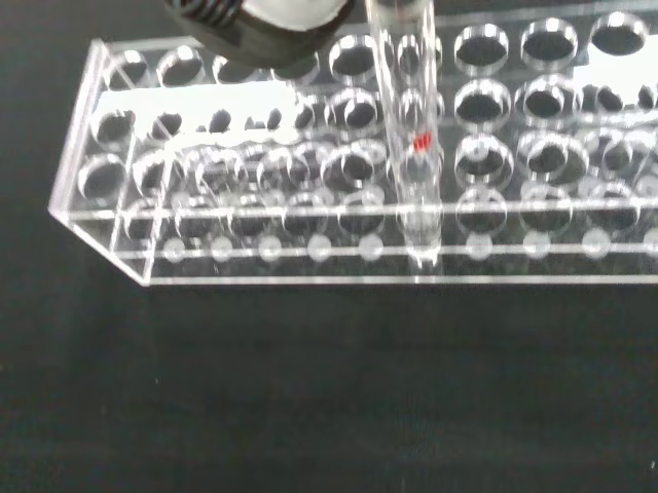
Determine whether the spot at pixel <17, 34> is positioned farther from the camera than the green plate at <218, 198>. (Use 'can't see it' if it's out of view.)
can't see it
Camera-to-spot at pixel <337, 391> range (centimetres)?
27.1
